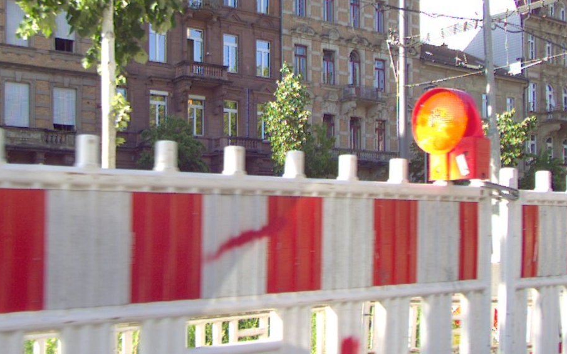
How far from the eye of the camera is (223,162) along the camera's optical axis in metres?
34.9

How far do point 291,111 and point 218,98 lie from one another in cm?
1627

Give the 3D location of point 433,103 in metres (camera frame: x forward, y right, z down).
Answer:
(46.60, 10.38, -5.01)

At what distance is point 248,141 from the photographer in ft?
115

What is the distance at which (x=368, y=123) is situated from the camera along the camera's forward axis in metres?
42.2

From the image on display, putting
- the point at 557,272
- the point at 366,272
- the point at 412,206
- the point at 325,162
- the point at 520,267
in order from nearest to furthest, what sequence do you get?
the point at 366,272
the point at 412,206
the point at 520,267
the point at 557,272
the point at 325,162

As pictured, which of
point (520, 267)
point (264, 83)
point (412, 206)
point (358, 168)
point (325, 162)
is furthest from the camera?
point (358, 168)

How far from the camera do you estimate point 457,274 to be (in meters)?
2.10

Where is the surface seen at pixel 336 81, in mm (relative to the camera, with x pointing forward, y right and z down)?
(40611, 3152, -5812)

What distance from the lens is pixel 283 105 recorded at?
60.1 ft

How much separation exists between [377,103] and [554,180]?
511 inches

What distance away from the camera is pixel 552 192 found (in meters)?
45.4

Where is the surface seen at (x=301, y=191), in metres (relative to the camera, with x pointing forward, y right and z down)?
(38.61, 0.96, 0.86)

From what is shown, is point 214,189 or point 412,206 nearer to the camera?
point 412,206

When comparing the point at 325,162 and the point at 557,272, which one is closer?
the point at 557,272

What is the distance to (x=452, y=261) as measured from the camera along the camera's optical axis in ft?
6.88

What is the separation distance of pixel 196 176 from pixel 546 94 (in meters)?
38.4

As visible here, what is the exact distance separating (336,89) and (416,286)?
39157 mm

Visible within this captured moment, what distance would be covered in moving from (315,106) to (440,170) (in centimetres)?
814

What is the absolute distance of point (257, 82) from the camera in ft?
120

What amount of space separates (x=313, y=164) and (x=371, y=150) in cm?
968

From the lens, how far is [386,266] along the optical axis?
6.21ft

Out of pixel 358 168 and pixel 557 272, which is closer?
pixel 557 272
